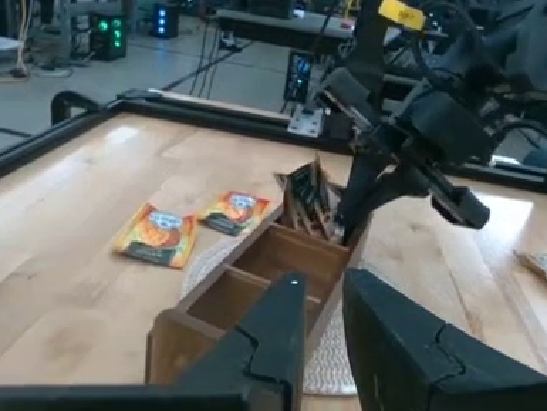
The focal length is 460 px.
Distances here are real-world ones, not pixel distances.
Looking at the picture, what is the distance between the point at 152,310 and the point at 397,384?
30.4cm

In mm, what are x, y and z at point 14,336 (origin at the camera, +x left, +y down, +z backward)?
(173, 87, -308)

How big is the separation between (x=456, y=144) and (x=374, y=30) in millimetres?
363

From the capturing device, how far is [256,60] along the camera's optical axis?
4128 mm

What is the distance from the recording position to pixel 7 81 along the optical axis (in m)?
3.152

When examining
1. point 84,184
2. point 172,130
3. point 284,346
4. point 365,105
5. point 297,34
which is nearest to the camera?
point 284,346

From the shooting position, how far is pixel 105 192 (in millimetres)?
496

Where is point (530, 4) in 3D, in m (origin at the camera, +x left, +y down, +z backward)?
(-0.179, -0.140, -0.314)

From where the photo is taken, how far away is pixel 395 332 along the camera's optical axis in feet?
0.238

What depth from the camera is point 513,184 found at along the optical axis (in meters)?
0.700

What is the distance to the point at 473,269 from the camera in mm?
473

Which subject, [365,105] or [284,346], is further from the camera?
[365,105]

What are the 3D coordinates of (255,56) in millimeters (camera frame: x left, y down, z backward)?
(166, -1354, -4158)

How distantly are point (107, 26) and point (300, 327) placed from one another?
4.064 m

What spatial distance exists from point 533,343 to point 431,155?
180 mm

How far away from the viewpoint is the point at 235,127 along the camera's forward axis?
72.7 centimetres

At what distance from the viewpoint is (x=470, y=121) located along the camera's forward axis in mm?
336

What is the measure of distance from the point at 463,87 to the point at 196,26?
15.668 ft

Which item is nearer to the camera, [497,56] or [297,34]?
[497,56]

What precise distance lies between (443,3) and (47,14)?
398.0 cm

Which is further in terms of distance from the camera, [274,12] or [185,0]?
[185,0]

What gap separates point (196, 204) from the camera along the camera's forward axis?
508 mm

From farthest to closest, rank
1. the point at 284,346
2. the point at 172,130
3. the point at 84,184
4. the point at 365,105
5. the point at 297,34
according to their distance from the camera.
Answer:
1. the point at 297,34
2. the point at 172,130
3. the point at 84,184
4. the point at 365,105
5. the point at 284,346
